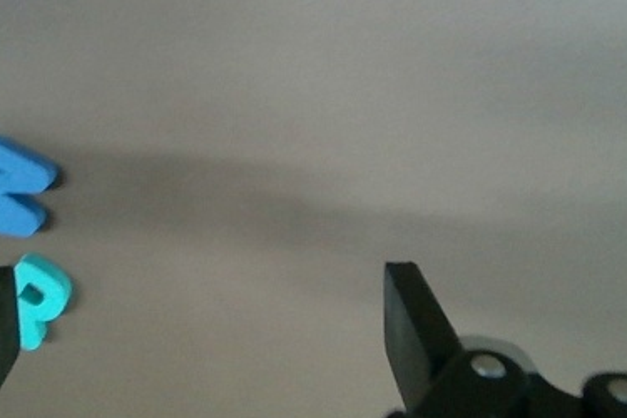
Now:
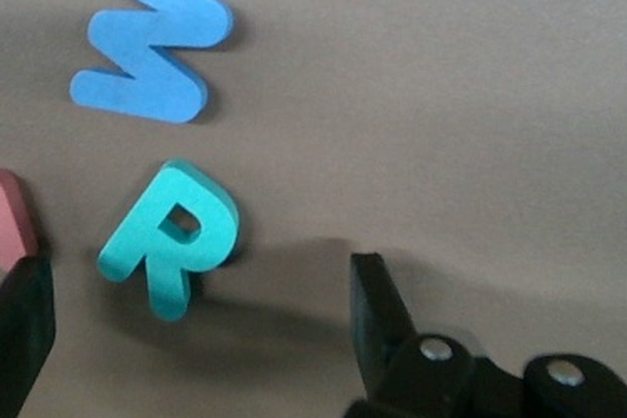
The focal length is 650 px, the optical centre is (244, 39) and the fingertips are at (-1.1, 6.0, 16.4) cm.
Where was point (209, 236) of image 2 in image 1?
[49, 300]
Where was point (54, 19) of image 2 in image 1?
out of view
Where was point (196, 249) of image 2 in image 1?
[42, 308]
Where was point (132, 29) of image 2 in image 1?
out of view
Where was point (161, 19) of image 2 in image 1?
[8, 178]
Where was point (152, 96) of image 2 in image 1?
[8, 222]
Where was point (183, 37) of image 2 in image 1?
[22, 188]
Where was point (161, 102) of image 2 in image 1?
[13, 225]
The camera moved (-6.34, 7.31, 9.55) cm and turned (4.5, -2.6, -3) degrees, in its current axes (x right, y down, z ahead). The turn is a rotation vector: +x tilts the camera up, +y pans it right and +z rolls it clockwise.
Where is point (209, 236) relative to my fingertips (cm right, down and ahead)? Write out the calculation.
Same point in image 1: (49, 300)
Lens distortion: small
With the camera's turn undone = (49, 300) rotated by (-4.5, 2.6, 3) degrees = (60, 347)
Parallax in x = 60 - 209 = -149 px
Pixels from centre = 60 - 244 = -184 px
Depth = (focal length × move right - pixels from centre × move ahead) / parallax = (650 × (-6.34) - (-184) × 9.55) / (-149) = (-4121 - (-1757.2)) / (-149) = -2363.8 / (-149) = 15.9 cm
Right of the camera = (x - centre x) × depth / focal length = (209 - 244) × 15.9 / 650 = -0.9 cm
Down from the camera = (y - centre y) × depth / focal length = (236 - 39) × 15.9 / 650 = 4.8 cm
Offset = (right, down, depth) - fingertips = (-0.9, 4.8, 15.9) - (-1.1, 6.0, 16.4) = (0.2, -1.2, -0.5) cm
Between the fingers? maybe
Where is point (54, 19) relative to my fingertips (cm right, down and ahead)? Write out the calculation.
Same point in image 1: out of view, so can't triangulate
Depth ≈ 16.2 cm
Right of the camera = (x - centre x) × depth / focal length = (54 - 244) × 16.2 / 650 = -4.7 cm
Down from the camera = (y - centre y) × depth / focal length = (19 - 39) × 16.2 / 650 = -0.5 cm
Offset = (right, down, depth) - fingertips = (-4.7, -0.5, 16.2) - (-1.1, 6.0, 16.4) = (-3.6, -6.5, -0.2) cm
Between the fingers? no
